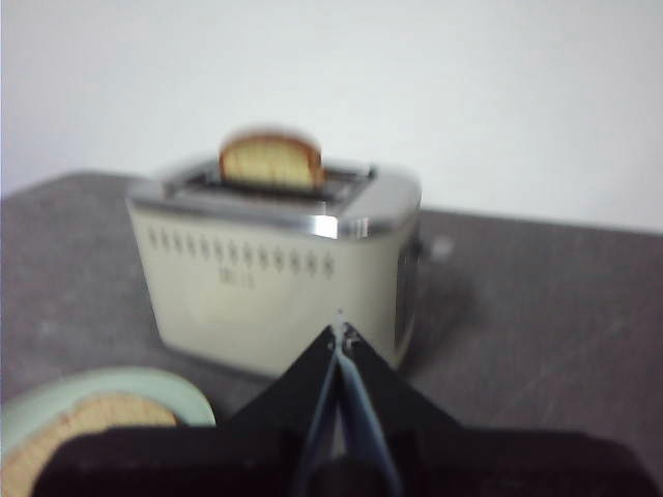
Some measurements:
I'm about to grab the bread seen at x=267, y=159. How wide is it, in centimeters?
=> Something like 4.4 cm.
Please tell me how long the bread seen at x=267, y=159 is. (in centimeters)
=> My estimate is 8.7 cm.
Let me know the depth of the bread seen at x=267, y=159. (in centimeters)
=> About 39.3 cm.
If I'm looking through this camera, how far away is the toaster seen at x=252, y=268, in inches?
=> It's roughly 14.4 in from the lens.
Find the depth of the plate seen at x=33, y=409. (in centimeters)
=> The camera is 39.7 cm from the plate seen at x=33, y=409.
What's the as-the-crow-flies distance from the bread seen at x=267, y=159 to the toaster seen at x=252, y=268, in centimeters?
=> They're about 9.5 cm apart.
